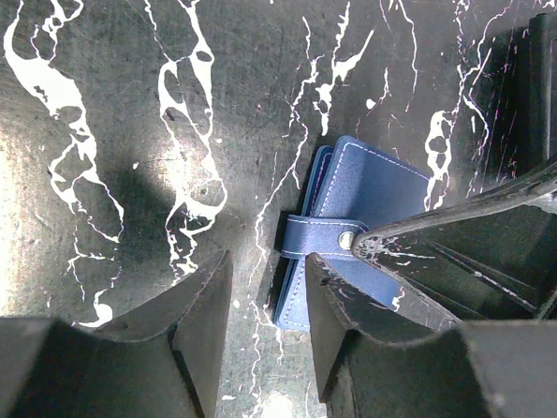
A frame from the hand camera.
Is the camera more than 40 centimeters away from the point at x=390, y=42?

no

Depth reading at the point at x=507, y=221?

I'd say 15 centimeters.

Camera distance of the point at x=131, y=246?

It's 16 centimeters away.

